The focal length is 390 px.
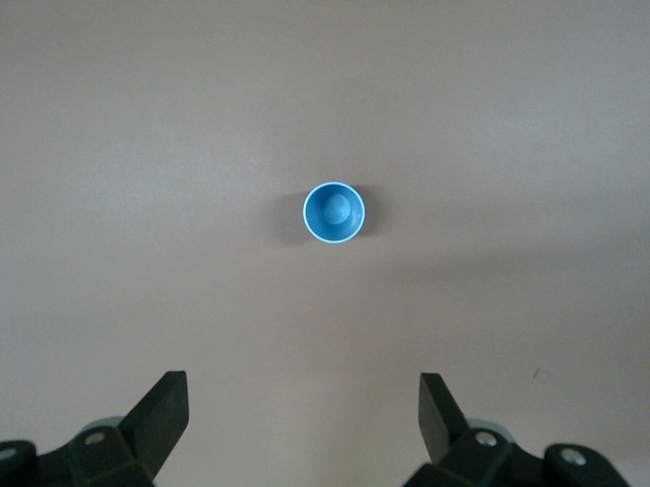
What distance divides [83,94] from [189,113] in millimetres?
158

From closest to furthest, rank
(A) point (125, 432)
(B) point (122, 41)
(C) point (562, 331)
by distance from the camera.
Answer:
(A) point (125, 432) → (B) point (122, 41) → (C) point (562, 331)

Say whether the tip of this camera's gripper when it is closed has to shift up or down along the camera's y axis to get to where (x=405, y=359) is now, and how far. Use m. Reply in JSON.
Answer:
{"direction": "down", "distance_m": 0.117}

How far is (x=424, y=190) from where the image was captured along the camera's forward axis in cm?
59.2

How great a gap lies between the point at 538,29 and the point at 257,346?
63.0cm

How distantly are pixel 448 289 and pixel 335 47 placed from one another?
0.399m

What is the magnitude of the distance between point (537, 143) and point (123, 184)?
62.5cm

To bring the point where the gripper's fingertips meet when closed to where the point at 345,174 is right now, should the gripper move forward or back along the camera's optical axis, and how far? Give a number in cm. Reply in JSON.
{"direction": "forward", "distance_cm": 42.5}

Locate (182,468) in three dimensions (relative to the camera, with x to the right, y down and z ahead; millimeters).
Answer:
(-248, 374, 662)

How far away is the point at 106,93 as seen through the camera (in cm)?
57.4

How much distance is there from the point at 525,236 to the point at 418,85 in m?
0.280

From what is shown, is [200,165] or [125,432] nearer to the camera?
[125,432]

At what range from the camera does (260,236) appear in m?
0.604

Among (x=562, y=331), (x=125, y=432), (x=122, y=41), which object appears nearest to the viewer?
(x=125, y=432)

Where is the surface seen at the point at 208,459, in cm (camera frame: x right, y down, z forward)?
(-20.2, 35.7, 65.9)

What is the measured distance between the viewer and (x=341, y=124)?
1.900ft

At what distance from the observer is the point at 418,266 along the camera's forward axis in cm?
60.9

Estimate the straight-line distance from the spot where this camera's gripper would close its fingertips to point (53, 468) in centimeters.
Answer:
8.7

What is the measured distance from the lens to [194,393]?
64.2cm

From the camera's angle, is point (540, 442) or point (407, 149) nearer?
point (407, 149)

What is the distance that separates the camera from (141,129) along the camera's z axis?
581mm

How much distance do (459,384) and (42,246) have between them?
2.287 feet

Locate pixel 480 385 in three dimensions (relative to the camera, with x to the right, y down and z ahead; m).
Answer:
(0.248, 0.223, 0.636)

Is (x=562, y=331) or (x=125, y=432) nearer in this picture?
(x=125, y=432)

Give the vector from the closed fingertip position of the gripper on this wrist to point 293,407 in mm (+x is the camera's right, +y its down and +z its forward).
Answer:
(-47, 200, 480)

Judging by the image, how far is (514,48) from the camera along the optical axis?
1.841ft

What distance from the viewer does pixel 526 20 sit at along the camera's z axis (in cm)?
55.5
